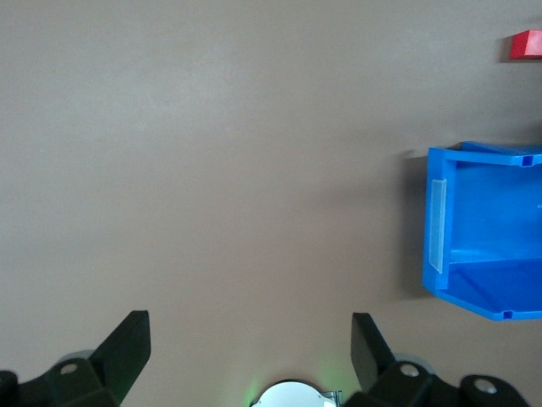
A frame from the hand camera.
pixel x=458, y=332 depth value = 64.1 cm
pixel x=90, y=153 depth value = 58.4 cm
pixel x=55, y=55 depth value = 54.4 cm
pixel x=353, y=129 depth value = 55.3 cm
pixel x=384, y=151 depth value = 55.9 cm
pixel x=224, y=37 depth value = 52.6 cm
